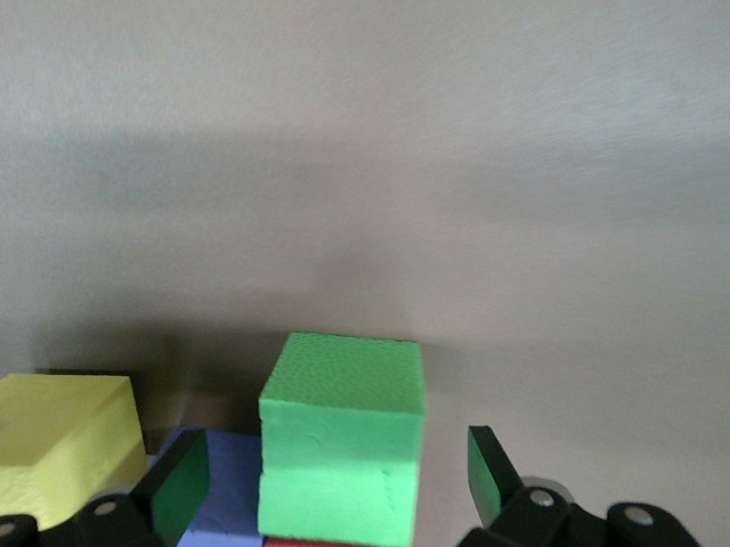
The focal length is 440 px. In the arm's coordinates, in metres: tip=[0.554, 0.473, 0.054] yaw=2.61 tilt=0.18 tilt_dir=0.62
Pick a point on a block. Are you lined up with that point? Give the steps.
Block: pixel (343, 398)
Where the gripper would land: (338, 435)
Offset right in the picture ≈ 0.003 m
Offset up in the picture ≈ 0.018 m
Picture right, in the arm's axes = (cos(yaw), sin(yaw)) = (cos(2.61), sin(2.61)) = (-0.862, 0.507)
Picture up, in the arm's axes = (-sin(yaw), cos(yaw)) = (-0.507, -0.862)
Move = offset right × picture right + offset up × picture up = 0.003 × (-0.862, 0.507) + 0.018 × (-0.507, -0.862) = (-0.012, -0.014) m
New position = tip + move = (0.554, 0.473) + (-0.012, -0.014) = (0.542, 0.459) m
Length of the move = √((-0.012)² + (-0.014)²) = 0.018 m
Lined up (within 0.02 m)? 0.018 < 0.02, so yes
